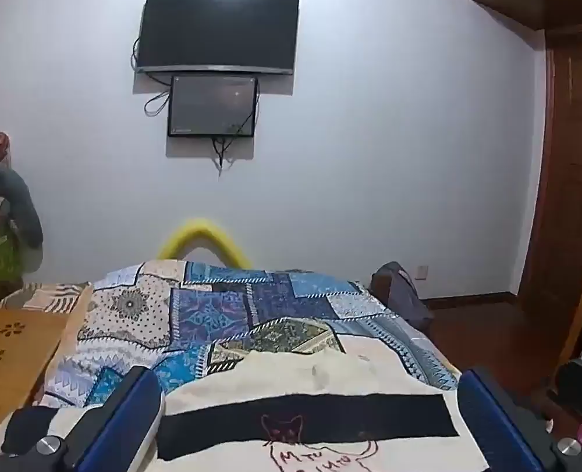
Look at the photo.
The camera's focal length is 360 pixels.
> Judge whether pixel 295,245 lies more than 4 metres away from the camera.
No.
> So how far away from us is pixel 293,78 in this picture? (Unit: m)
1.62 metres.
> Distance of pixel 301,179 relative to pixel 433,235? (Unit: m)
0.88 metres.
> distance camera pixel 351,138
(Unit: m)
1.75 metres.
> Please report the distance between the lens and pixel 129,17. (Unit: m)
1.36 metres.
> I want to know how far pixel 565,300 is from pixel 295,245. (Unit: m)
1.70 metres.
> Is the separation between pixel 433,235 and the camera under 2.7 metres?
Yes.
